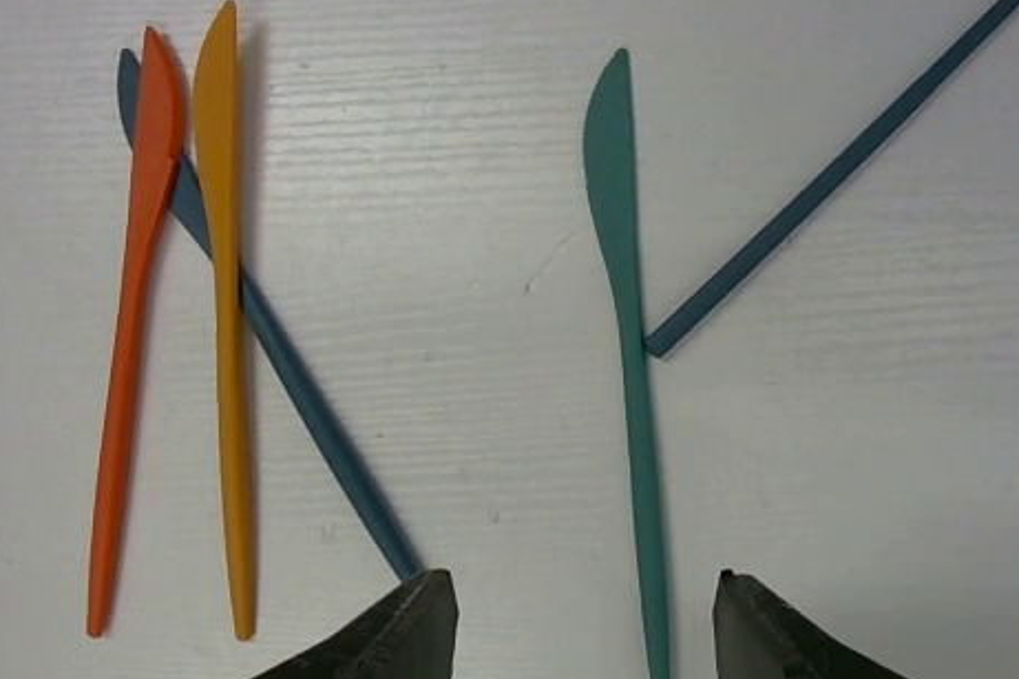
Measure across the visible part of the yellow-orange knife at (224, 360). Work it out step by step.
True size ~ 17.6 cm
Edges: (213, 23), (233, 618)
Size in the image = sqrt((233 - 213)**2 + (618 - 23)**2) = 595 px
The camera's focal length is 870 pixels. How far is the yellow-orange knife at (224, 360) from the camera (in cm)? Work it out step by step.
Depth = focal length * true size / size in the image = 870 * 17.6 / 595 = 25.7 cm
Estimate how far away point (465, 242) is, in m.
0.25
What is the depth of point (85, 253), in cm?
26.5
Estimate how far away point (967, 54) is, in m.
0.23
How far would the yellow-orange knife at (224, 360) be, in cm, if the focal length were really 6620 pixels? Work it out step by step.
Depth = focal length * true size / size in the image = 6620 * 17.6 / 595 = 195.8 cm
